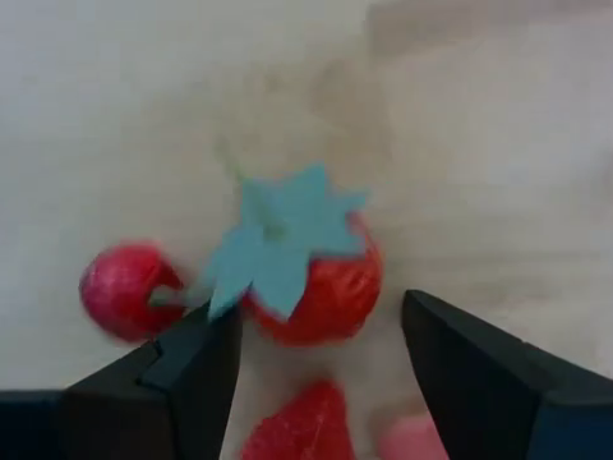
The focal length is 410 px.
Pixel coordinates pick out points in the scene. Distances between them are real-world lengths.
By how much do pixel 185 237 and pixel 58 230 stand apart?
0.037m

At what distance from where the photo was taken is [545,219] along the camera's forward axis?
11.5 cm

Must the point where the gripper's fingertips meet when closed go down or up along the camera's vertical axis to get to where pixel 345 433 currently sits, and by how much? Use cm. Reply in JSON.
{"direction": "down", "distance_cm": 3.7}

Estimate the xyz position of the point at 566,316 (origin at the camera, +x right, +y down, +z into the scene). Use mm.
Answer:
(74, 25, 121)

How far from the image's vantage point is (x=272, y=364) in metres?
0.120

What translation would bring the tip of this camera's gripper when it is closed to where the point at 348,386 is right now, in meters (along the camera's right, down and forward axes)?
(0.007, 0.026, 0.013)

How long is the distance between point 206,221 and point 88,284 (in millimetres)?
34

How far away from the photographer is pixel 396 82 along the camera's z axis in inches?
4.23

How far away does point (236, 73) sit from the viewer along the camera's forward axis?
10.7 centimetres

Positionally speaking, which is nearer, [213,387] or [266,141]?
[213,387]

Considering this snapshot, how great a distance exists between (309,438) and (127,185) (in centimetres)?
8.4

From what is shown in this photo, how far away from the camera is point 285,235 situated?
0.100 meters

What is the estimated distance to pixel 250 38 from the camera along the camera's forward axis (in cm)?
10.5

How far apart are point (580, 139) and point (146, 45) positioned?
117 millimetres

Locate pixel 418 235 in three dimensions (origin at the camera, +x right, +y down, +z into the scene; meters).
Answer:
(0.030, 0.002, 0.115)

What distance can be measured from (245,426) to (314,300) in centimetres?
5.6

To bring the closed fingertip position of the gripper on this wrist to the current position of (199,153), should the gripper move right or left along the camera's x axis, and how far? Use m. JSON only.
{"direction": "left", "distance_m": 0.034}

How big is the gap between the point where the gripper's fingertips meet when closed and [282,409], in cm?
3.4

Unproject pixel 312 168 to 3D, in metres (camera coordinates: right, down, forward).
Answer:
(0.001, -0.016, 0.111)

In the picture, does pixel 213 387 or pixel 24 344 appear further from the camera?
pixel 24 344

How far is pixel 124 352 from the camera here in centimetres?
12.3

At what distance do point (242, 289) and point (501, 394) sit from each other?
55mm

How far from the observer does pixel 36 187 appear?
11.2cm

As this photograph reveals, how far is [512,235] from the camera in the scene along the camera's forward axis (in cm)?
11.6
